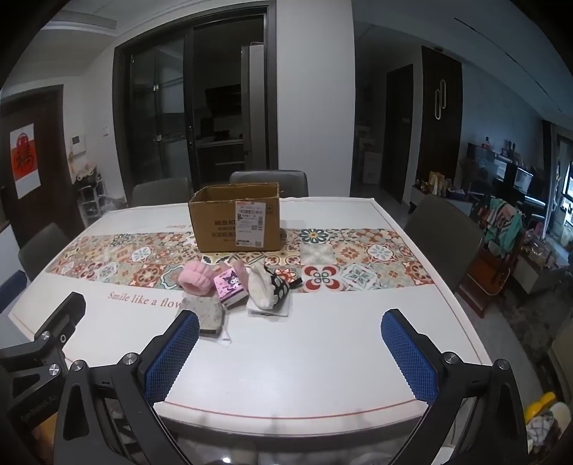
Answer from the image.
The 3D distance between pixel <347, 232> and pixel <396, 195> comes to 282 cm.
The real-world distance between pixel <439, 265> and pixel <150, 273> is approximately 82 cm.
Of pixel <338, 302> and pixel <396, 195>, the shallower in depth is pixel <338, 302>.
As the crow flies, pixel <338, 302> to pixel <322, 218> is 40 cm.
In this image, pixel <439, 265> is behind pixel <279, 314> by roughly 14 cm.
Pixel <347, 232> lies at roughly 68 cm from the camera.
